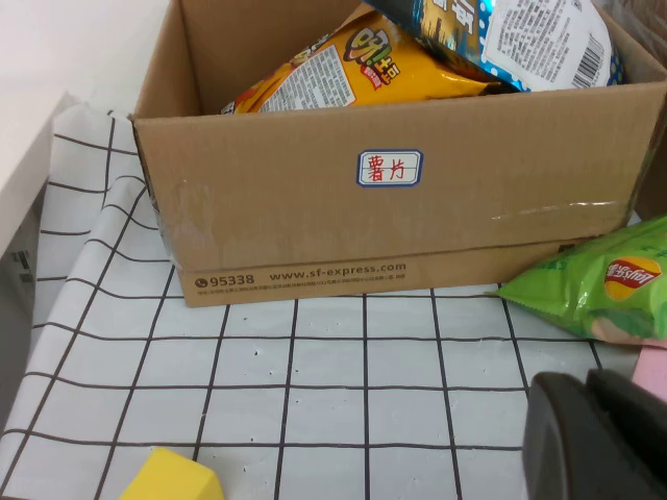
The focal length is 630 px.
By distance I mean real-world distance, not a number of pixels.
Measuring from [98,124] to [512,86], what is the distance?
376 mm

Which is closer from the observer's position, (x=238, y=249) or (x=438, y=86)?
(x=438, y=86)

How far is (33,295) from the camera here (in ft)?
1.582

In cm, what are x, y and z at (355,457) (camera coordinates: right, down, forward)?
(1.4, 10.8, 34.1)

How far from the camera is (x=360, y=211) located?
0.386 m

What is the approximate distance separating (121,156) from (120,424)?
0.278 meters

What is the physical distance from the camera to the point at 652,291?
315 mm

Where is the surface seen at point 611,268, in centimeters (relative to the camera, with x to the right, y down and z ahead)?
(15.4, 0.5, 34.6)

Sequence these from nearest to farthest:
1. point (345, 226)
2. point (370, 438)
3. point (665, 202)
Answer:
point (370, 438)
point (345, 226)
point (665, 202)

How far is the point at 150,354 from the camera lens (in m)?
0.403

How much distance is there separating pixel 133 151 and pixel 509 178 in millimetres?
343

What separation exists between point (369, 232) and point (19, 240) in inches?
11.10

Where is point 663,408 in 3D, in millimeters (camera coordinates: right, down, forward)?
(50, 22, 95)

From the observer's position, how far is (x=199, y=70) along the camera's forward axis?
528 mm

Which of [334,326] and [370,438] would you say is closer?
[370,438]

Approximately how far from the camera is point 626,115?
35.9 centimetres

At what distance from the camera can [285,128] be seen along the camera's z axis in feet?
1.125

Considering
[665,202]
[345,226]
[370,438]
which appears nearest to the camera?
[370,438]

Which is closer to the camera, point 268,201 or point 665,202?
point 268,201

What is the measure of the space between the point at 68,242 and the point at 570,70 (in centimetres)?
38.0

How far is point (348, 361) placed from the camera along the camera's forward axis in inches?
15.46

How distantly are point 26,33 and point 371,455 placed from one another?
45.1 cm

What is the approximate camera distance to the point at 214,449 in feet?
1.145
